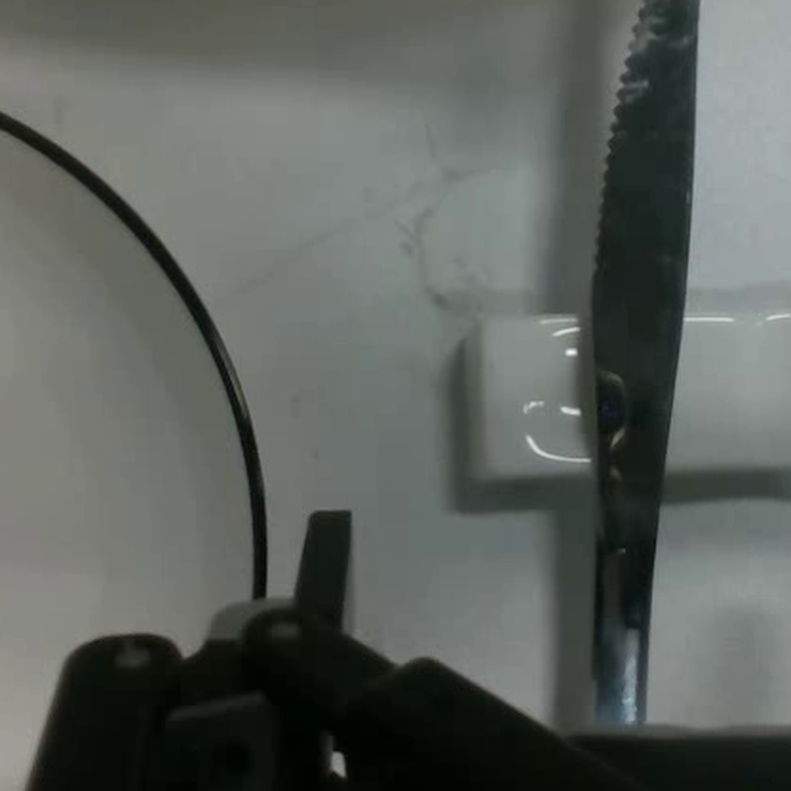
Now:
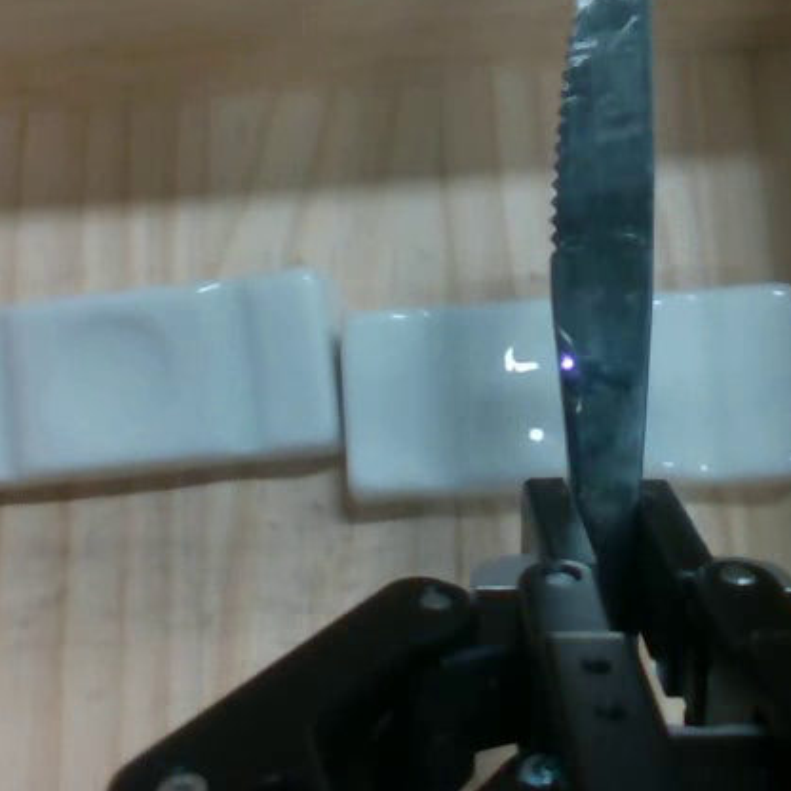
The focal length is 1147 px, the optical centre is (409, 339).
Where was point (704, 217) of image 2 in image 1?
out of view
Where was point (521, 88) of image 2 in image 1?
out of view
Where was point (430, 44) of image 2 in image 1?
out of view
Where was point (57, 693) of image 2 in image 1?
out of view
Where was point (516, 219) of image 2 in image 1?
out of view
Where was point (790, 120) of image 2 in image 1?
out of view
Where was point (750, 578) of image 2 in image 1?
on the gripper
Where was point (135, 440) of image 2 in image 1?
out of view
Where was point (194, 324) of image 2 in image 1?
out of view
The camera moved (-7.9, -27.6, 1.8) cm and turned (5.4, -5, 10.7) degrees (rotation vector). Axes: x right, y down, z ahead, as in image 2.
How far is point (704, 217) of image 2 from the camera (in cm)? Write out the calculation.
In image 1: out of view, so can't triangulate
Estimated depth ~ 27.9 cm
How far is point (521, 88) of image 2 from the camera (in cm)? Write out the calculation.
In image 1: out of view, so can't triangulate
Estimated depth ~ 29.1 cm
